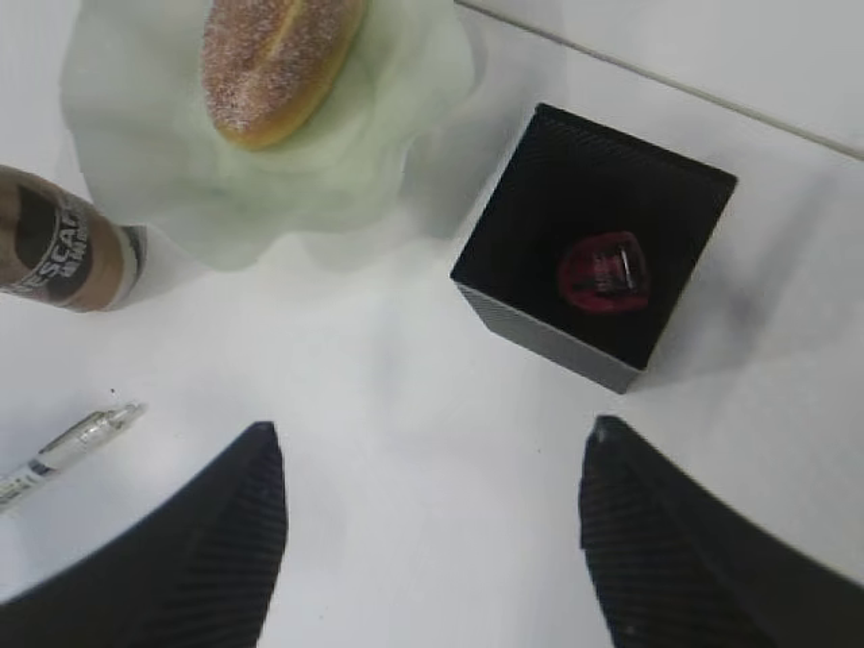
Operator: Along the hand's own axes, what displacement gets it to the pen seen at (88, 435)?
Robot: 17.7 cm left / 14.0 cm down / 19.8 cm forward
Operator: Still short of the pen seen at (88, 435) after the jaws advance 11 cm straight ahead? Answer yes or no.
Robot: Yes
